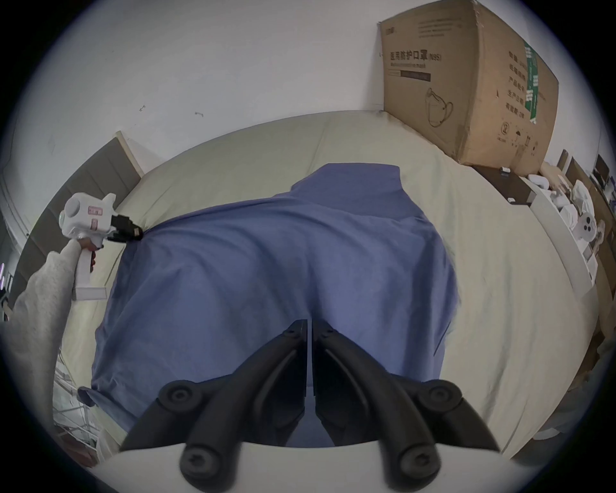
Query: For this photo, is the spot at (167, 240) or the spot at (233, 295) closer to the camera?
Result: The spot at (233, 295).
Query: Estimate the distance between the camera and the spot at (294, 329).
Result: 96 mm.
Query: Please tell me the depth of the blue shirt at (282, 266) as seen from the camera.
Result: 204 mm.
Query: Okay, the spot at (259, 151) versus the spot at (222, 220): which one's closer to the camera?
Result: The spot at (222, 220).
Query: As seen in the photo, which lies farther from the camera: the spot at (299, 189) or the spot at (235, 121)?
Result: The spot at (235, 121).
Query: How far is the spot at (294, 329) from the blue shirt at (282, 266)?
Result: 113 mm.
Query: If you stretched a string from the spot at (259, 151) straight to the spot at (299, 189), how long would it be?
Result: 272 mm.
